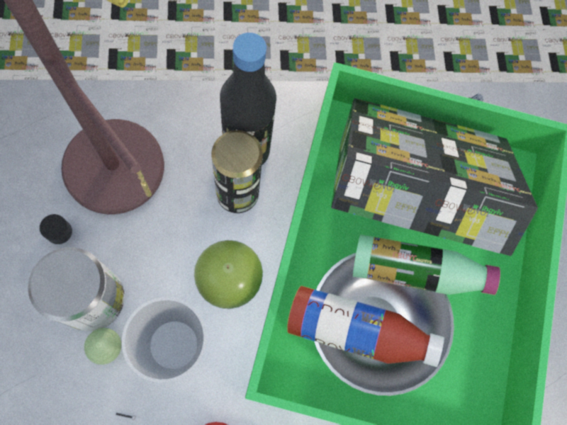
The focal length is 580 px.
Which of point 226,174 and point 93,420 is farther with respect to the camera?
point 93,420

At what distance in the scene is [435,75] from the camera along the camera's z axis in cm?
185.1

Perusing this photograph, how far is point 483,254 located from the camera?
28.14 inches

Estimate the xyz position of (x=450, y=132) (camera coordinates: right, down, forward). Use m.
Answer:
(0.198, -0.095, 0.685)

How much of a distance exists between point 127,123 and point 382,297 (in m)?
0.379

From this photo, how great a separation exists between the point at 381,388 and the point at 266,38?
144.0 cm

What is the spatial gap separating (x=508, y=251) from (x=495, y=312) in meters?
0.125

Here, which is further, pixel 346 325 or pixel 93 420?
pixel 93 420

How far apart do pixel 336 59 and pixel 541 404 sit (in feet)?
4.677

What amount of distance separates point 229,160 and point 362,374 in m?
0.282

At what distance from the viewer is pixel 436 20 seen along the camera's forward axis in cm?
191.2

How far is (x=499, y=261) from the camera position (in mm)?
714

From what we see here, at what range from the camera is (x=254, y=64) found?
1.695 ft

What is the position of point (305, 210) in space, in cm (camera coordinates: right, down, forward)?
(2.8, -0.2, 71.5)

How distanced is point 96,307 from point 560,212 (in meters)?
0.520

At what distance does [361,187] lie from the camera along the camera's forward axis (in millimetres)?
586

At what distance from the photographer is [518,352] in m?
0.663

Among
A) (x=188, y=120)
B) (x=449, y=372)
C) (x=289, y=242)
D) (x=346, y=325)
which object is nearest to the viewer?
(x=346, y=325)

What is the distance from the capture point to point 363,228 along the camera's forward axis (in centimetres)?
71.3

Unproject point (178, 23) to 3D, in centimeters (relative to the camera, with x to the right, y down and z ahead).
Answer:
(-33.6, -60.6, 183.9)

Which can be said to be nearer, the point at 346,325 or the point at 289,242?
the point at 346,325

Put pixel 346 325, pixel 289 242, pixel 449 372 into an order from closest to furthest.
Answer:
pixel 346 325, pixel 289 242, pixel 449 372

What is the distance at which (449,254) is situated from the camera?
60.1 centimetres
